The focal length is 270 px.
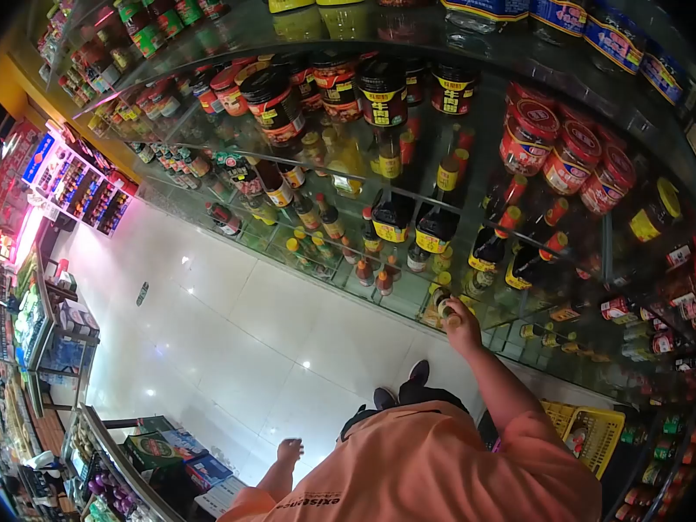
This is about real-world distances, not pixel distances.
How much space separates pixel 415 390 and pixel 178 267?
7.179 feet

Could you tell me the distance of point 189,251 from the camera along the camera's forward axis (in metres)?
2.090

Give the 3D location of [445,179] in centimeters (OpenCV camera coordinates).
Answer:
(15.0, -12.5, 37.8)

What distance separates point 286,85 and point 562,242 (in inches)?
19.27

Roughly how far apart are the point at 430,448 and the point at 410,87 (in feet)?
1.759

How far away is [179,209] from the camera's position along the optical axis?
1.820 metres

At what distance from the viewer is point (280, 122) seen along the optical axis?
0.335 metres

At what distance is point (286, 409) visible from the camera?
5.143ft

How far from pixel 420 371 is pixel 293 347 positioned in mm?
805

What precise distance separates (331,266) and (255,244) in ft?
1.717

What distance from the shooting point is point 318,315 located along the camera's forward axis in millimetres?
1629

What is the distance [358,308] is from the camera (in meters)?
1.551

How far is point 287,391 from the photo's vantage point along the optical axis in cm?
160.7

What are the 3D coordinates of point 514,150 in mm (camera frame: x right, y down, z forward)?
(209, -138, 266)

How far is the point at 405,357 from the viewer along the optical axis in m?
1.495

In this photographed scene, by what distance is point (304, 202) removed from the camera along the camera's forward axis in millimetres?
875

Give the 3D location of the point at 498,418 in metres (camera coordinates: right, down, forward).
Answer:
(0.294, 0.303, 0.391)
